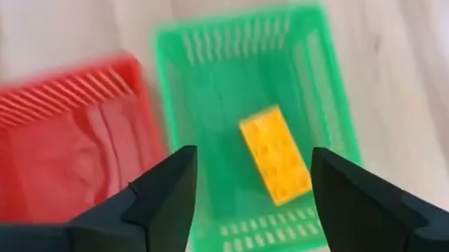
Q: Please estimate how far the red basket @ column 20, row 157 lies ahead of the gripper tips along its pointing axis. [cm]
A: 12 cm.
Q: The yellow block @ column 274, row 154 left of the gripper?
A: No.
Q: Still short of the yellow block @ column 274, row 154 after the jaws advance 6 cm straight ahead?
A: Yes.
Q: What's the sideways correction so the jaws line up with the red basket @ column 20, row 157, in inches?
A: Left by 7 in.
